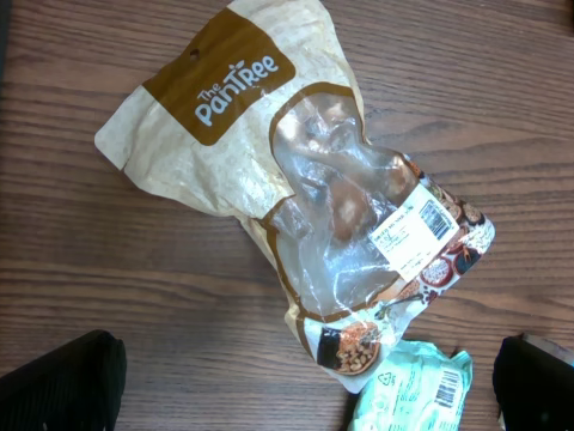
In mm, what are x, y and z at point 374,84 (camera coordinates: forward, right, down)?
(258, 59, -88)

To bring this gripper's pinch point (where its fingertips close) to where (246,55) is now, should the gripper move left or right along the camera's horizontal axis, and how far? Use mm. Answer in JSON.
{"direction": "left", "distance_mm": 25}

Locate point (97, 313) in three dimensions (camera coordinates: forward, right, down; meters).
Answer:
(0.246, -0.117, 0.061)

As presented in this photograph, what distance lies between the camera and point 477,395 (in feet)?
0.934

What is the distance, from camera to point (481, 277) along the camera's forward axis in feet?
0.911

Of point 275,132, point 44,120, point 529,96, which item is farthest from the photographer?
point 529,96

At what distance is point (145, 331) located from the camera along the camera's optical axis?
251 mm

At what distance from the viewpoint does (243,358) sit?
0.854 feet

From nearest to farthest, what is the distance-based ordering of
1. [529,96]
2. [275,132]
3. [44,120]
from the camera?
[275,132]
[44,120]
[529,96]

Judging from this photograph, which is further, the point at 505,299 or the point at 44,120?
the point at 505,299

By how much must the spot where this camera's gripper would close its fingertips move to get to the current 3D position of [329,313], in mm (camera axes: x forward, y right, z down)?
(130, 21, 23)

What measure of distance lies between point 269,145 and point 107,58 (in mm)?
116

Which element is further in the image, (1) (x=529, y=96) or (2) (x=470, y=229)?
(1) (x=529, y=96)

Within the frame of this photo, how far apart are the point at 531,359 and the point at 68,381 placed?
3.77 inches

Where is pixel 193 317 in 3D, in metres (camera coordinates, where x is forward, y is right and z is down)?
(0.254, -0.060, 0.066)

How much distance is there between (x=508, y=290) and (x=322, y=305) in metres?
0.156

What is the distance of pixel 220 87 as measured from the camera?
8.04 inches

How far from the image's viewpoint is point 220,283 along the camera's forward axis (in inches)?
10.03

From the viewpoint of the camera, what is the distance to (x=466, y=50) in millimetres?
264

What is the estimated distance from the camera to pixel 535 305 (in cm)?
28.5

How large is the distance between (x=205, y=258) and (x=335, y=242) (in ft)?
0.280

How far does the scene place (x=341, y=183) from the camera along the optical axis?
233 mm

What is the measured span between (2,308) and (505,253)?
1.100ft

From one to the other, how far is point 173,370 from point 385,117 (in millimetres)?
218

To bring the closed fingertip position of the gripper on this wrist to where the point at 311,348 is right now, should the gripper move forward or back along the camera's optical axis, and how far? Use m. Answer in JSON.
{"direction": "forward", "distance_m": 0.128}

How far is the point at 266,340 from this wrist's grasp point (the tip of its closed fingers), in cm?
17.5

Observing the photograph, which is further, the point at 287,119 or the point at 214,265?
the point at 214,265
